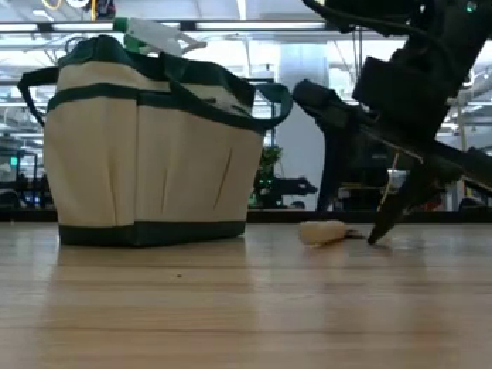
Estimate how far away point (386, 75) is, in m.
0.304
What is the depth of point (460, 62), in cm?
35.5
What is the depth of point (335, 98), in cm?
39.2
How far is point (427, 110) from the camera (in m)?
0.303
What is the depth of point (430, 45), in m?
0.354
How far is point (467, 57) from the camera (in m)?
0.356
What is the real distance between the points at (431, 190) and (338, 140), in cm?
8.4
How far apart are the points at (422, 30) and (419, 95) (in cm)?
9.4
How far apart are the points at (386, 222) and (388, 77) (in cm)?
11.4
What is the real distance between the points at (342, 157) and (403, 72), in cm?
10.7
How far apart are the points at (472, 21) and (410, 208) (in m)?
0.151
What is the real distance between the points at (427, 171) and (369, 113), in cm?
7.0
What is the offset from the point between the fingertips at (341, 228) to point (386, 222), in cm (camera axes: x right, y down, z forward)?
3.1, -0.8, -2.2
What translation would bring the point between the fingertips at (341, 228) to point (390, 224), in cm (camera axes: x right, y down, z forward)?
3.6, -0.6, -1.5
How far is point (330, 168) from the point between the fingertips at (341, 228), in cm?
4.9
